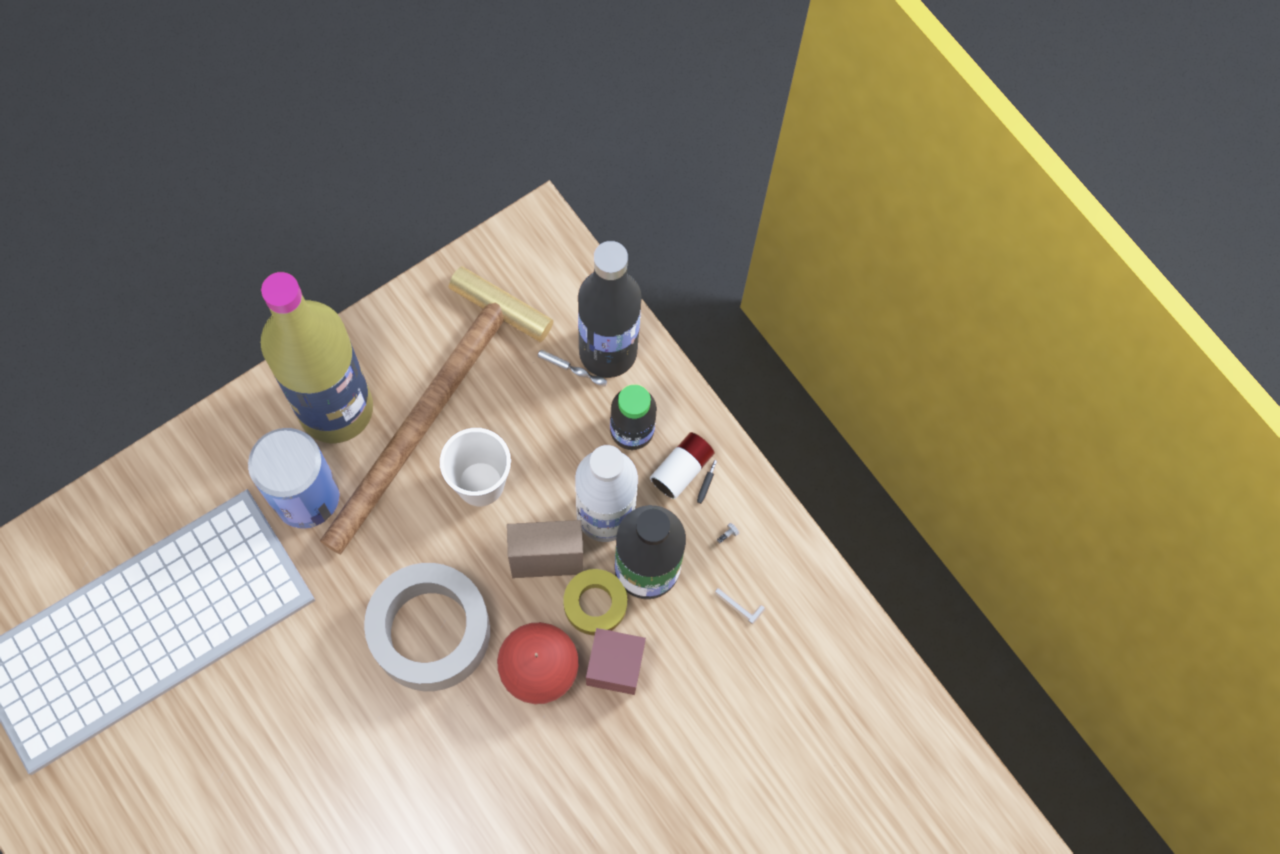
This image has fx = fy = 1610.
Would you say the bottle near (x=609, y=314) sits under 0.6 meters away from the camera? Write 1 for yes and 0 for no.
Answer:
0
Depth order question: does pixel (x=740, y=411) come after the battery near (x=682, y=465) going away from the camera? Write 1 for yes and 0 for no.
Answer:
1
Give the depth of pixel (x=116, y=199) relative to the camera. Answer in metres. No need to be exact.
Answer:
2.6 meters
